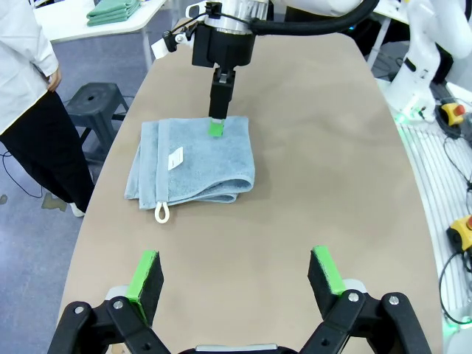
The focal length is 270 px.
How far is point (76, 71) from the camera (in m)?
2.066
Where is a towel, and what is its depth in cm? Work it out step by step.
Location: (215, 171)
Endpoints: (132, 166), (252, 156)
Size in pixels = √((252 - 132)² + (166 - 156)²) = 120 px
Real size ≈ 20.8 cm
Depth = focal length × real size / size in pixels = 270 × 20.8 / 120 = 46.8 cm
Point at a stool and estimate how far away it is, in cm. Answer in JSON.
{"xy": [92, 107], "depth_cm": 118.4}
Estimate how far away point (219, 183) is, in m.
0.412
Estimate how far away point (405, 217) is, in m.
0.411
